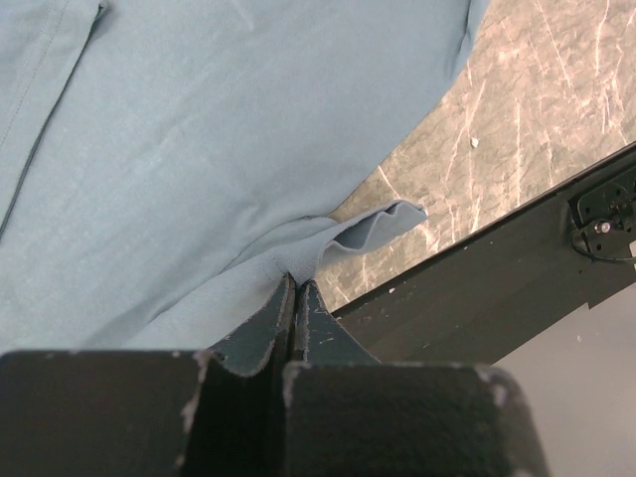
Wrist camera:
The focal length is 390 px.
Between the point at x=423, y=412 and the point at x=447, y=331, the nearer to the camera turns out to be the point at x=423, y=412.
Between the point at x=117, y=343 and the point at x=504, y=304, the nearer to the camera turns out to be the point at x=117, y=343.
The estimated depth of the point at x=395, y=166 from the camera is 0.324 m.
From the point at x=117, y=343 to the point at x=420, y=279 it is 0.247 m.
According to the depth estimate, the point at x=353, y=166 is 0.314 m from the camera.
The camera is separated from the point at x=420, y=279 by 0.339 m.
